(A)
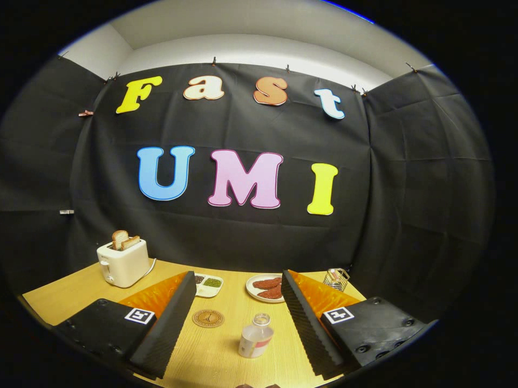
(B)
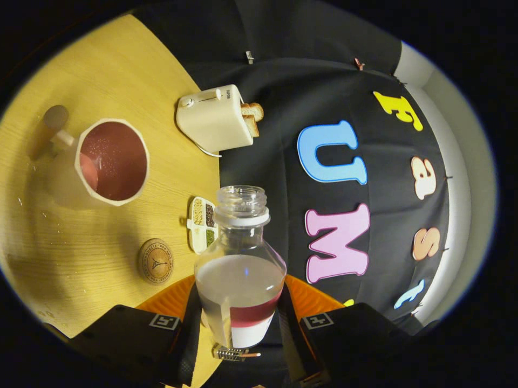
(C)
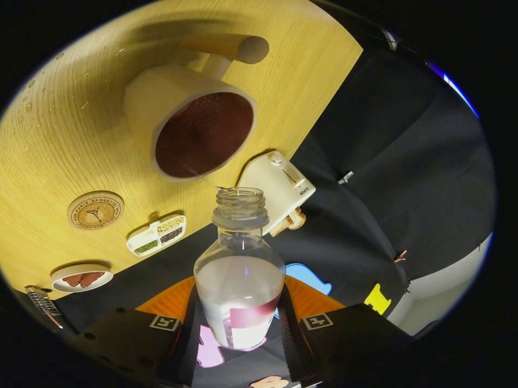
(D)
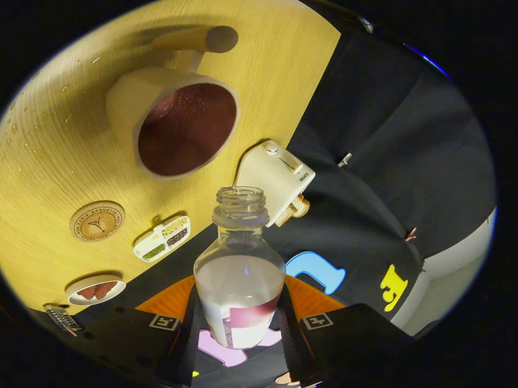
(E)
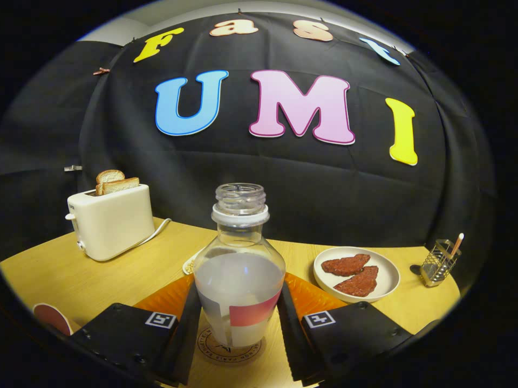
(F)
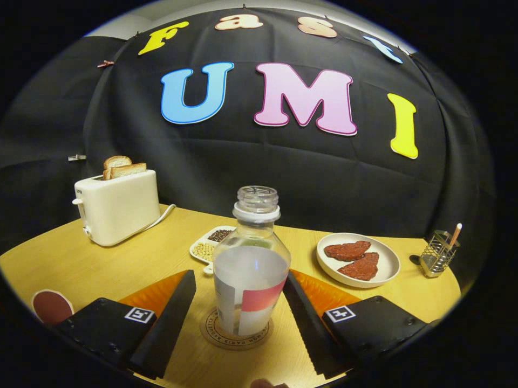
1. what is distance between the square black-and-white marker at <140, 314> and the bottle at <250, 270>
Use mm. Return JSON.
{"estimate_mm": 75}
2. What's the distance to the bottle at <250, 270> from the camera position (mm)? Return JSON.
{"estimate_mm": 101}
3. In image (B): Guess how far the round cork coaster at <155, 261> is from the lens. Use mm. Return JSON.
{"estimate_mm": 227}
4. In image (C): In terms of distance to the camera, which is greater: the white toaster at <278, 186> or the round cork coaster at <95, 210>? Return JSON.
{"estimate": "white toaster"}
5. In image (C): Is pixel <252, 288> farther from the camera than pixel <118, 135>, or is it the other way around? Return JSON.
{"estimate": "pixel <118, 135>"}
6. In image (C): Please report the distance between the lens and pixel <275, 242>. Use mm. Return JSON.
{"estimate_mm": 713}
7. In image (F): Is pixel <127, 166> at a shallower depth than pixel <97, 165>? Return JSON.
{"estimate": true}
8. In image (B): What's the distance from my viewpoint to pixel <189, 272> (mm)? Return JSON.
{"estimate_mm": 320}
